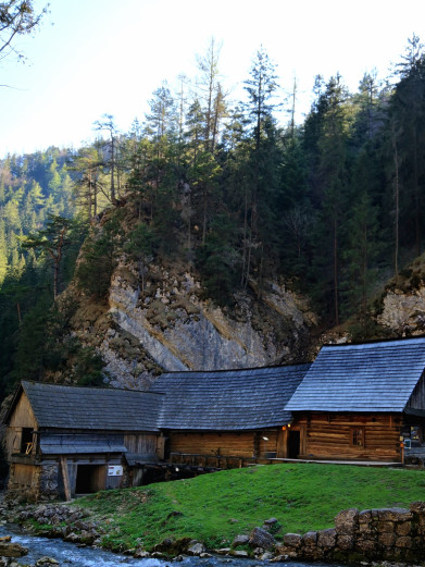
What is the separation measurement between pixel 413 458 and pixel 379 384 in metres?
3.76

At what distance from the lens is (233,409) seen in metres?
33.6

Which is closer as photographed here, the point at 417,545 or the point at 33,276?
the point at 417,545

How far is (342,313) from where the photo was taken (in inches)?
2011

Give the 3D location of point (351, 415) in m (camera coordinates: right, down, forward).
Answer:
(6.79, 6.42, 27.40)

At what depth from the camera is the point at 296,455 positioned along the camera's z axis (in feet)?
99.9

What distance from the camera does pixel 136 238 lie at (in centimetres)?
5271

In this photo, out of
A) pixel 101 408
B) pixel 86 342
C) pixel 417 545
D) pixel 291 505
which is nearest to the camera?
pixel 417 545

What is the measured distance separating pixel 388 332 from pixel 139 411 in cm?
2016

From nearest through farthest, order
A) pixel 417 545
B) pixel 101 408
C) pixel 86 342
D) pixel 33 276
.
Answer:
1. pixel 417 545
2. pixel 101 408
3. pixel 86 342
4. pixel 33 276

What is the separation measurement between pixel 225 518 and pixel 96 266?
125 ft

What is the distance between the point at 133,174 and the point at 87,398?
1184 inches

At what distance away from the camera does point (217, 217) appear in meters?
57.2

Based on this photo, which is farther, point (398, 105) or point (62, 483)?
point (398, 105)

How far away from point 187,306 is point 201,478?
27604 millimetres

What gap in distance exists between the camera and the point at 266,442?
102 feet

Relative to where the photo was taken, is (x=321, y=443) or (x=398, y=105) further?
(x=398, y=105)

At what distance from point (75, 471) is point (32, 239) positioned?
34263 millimetres

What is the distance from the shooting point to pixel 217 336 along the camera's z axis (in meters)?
52.8

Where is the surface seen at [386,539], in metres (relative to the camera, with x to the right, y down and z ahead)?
(4.65, 6.83, 14.72)

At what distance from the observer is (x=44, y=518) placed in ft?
76.3

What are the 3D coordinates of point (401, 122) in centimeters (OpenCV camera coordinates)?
(1886, -1598, 5763)

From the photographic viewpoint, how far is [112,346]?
49048 mm
